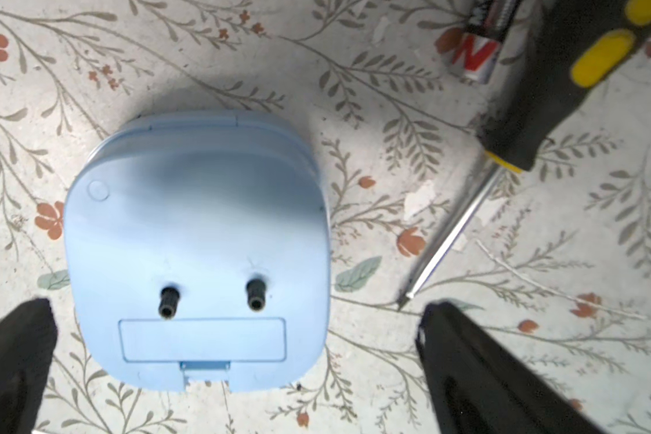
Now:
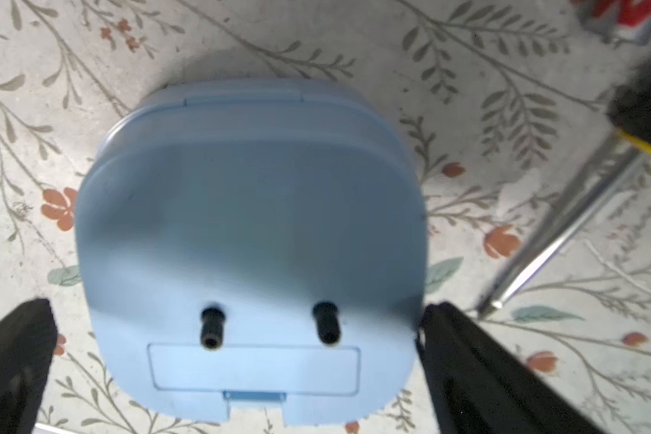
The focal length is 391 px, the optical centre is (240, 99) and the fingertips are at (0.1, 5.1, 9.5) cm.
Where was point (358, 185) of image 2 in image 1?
[273, 186]
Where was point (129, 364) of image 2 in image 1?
[104, 340]
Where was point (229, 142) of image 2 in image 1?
[179, 155]
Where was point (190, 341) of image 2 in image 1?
[152, 316]
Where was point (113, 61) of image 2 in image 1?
[98, 97]
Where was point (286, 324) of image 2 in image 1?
[227, 299]
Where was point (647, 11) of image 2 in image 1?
[481, 60]
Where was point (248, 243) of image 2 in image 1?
[194, 233]
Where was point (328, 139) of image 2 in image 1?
[249, 152]
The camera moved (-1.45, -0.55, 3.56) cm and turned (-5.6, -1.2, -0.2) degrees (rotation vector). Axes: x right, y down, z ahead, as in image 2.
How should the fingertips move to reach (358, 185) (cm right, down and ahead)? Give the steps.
Match in image 1: (273, 186)
Lens distortion: small
Corrected for the turn = (273, 186) rotated by (5.6, 1.2, 0.2) degrees = (280, 147)
Shift in x = 280 - 358 = -78 px
Pixels from centre = 280 - 240 = 40 px
Depth = (focal length × move right - pixels from centre × move ahead) / shift = (391 × (-1.45) - 40 × 3.56) / (-78) = (-566.95 - 142.4) / (-78) = -709.35 / (-78) = 9.1 cm
Right of the camera = (x - centre x) × depth / focal length = (358 - 240) × 9.1 / 391 = 2.7 cm
Down from the camera = (y - centre y) × depth / focal length = (185 - 99) × 9.1 / 391 = 2.0 cm
Offset = (right, down, depth) - fingertips = (2.7, 2.0, 9.1) - (0.1, 5.1, 9.5) = (2.6, -3.1, -0.4) cm
If I closed now, would that point be between the fingertips? no
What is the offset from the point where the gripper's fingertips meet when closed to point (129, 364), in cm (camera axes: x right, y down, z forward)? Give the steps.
Match in image 1: (104, 340)
Lens distortion: small
Corrected for the turn = (104, 340) rotated by (5.6, 1.2, 0.2) degrees = (119, 288)
Shift in y = 288 - 364 = -76 px
Pixels from centre = 288 - 99 = 189 px
Depth = (focal length × move down - pixels from centre × move ahead) / shift = (391 × (-0.55) - 189 × 3.56) / (-76) = (-215.05 - 672.84) / (-76) = -887.89 / (-76) = 11.7 cm
Right of the camera ≈ -3.3 cm
Down from the camera ≈ 7.4 cm
Offset = (right, down, depth) - fingertips = (-3.3, 7.4, 11.7) - (0.1, 5.1, 9.5) = (-3.4, 2.3, 2.2) cm
If I closed now, would that point be between the fingertips? no
